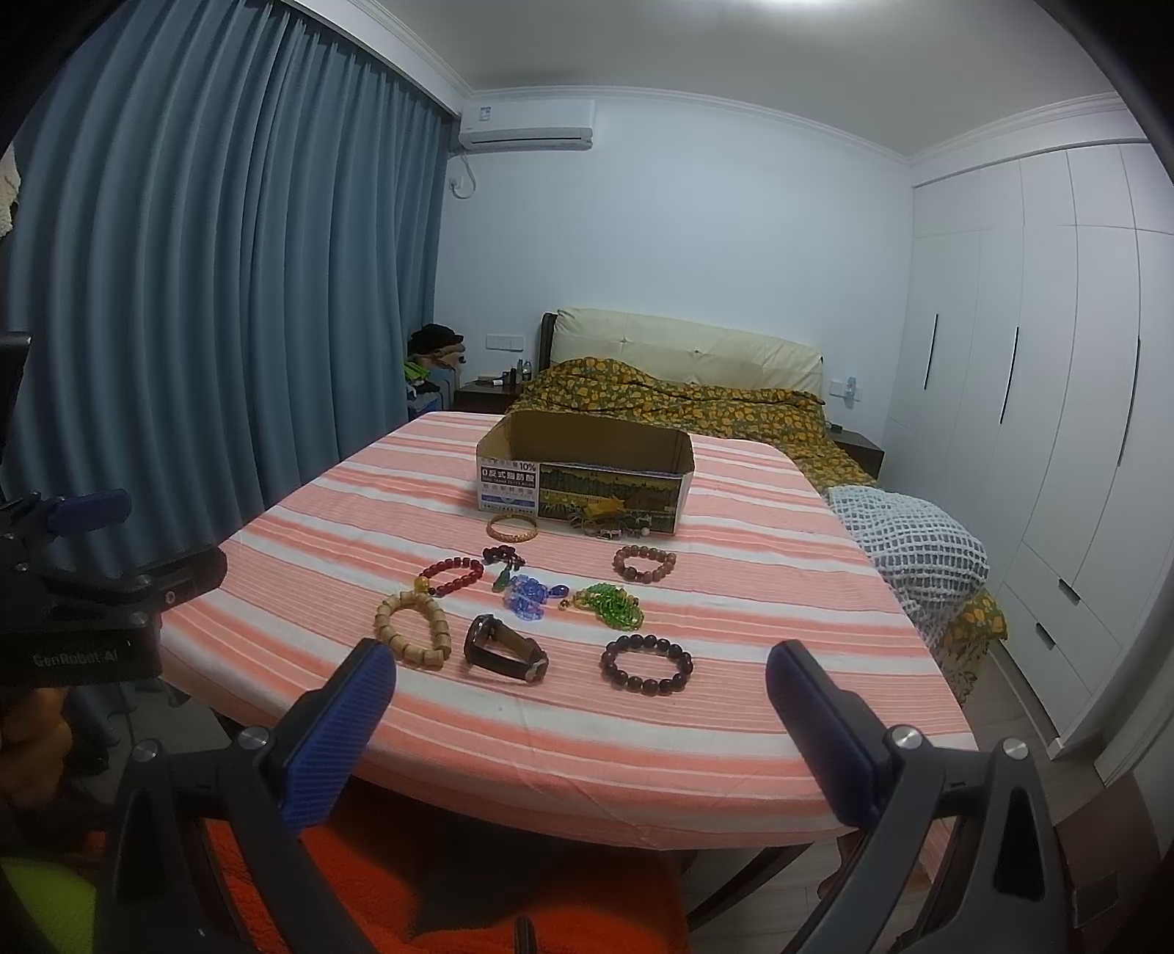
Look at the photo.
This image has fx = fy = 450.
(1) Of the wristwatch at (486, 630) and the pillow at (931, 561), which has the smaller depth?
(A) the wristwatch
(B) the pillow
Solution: (A)
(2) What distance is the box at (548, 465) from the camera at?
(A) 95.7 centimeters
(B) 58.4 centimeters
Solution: (B)
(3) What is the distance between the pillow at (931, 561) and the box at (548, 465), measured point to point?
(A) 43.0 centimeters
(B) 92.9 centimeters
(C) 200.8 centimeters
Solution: (B)
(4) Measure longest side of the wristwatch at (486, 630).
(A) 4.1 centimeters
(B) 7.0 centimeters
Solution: (B)
